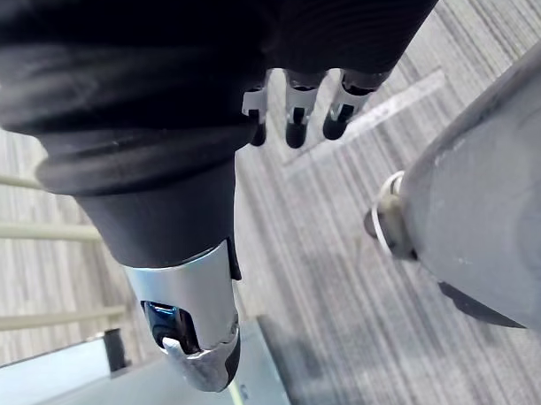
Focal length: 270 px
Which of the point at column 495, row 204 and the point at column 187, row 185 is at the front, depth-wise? the point at column 187, row 185
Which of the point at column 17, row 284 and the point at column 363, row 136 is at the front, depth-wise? the point at column 363, row 136
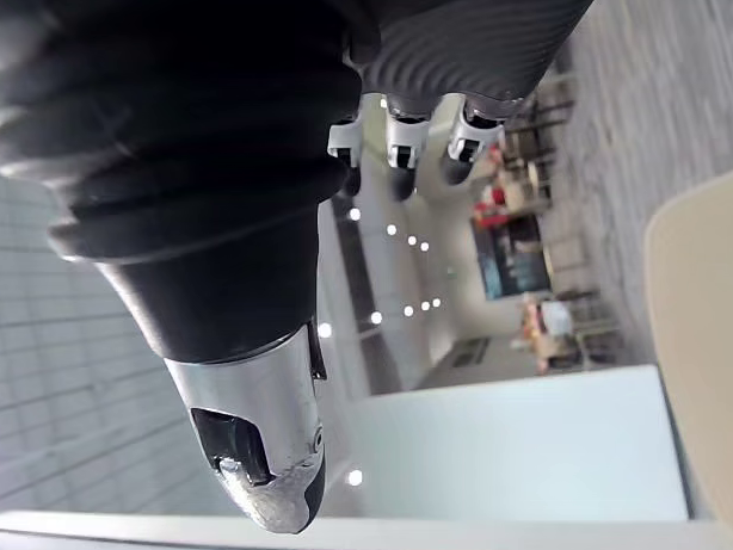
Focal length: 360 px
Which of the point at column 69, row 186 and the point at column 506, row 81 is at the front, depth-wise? the point at column 69, row 186
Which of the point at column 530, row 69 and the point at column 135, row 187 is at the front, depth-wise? the point at column 135, row 187
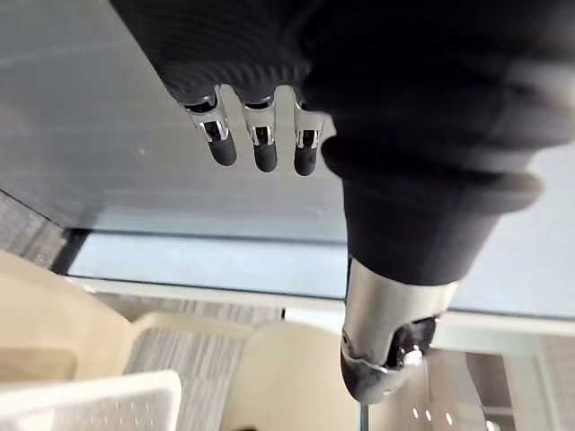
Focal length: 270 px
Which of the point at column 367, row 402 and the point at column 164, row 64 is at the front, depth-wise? the point at column 164, row 64
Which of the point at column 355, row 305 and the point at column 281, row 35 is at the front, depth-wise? the point at column 281, row 35
